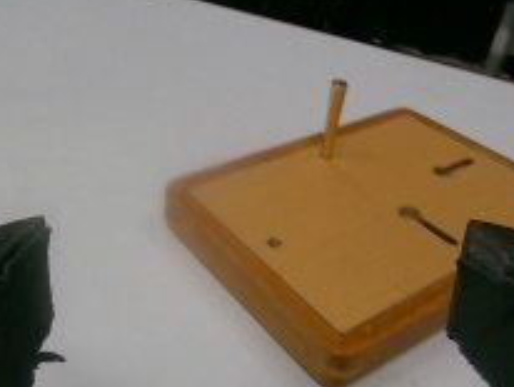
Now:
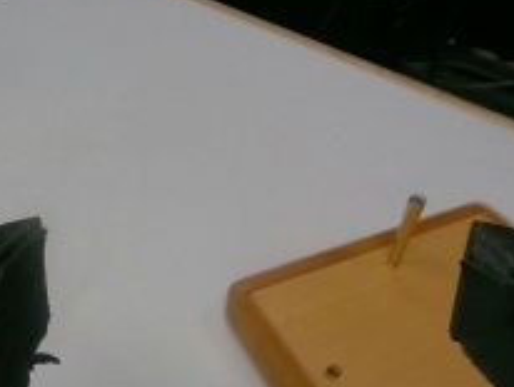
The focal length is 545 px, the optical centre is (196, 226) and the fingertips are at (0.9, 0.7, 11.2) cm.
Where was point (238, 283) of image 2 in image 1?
[174, 182]
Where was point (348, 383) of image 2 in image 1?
[288, 250]
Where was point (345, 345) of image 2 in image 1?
[283, 222]
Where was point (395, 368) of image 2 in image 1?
[334, 236]
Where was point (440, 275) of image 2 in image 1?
[371, 164]
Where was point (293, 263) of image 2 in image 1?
[228, 163]
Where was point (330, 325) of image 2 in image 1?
[268, 209]
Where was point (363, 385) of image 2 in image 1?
[303, 251]
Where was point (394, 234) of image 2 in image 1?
[325, 135]
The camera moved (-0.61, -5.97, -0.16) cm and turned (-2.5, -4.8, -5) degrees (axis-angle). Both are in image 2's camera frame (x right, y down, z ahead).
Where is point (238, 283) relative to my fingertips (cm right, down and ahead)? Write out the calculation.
Match in image 1: (174, 182)
Lens distortion: small
Without the rotation = (174, 182) rotated by (2.5, 4.8, 5) degrees = (225, 158)
Parallax in y = 158 − 283 = -125 px
Pixels from centre = 158 − 226 = -68 px
Depth = (focal length × move down − pixels from centre × move ahead) / parallax = (545 × (-5.97) − (-68) × (-0.16)) / (-125) = (-3253.65 − 10.88) / (-125) = -3264.53 / (-125) = 26.1 cm
Right of the camera = (x − centre x) × depth / focal length = (238 − 196) × 26.1 / 545 = 2.0 cm
Down from the camera = (y − centre y) × depth / focal length = (283 − 226) × 26.1 / 545 = 2.7 cm
Offset = (right, down, depth) − fingertips = (2.0, 2.7, 26.1) − (0.9, 0.7, 11.2) = (1.1, 2.0, 14.9) cm
Between the fingers? no
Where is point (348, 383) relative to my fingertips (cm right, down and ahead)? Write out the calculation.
Match in image 1: (288, 250)
Lens distortion: small
Without the rotation = (288, 250) rotated by (2.5, 4.8, 5) degrees = (334, 237)
Parallax in y = 237 − 383 = -146 px
Pixels from centre = 237 − 226 = 11 px
Depth = (focal length × move down − pixels from centre × move ahead) / parallax = (545 × (-5.97) − 11 × (-0.16)) / (-146) = (-3253.65 − (-1.76)) / (-146) = -3251.89 / (-146) = 22.3 cm
Right of the camera = (x − centre x) × depth / focal length = (348 − 196) × 22.3 / 545 = 6.2 cm
Down from the camera = (y − centre y) × depth / focal length = (383 − 226) × 22.3 / 545 = 6.4 cm
Offset = (right, down, depth) − fingertips = (6.2, 6.4, 22.3) − (0.9, 0.7, 11.2) = (5.3, 5.7, 11.1) cm
Between the fingers? no
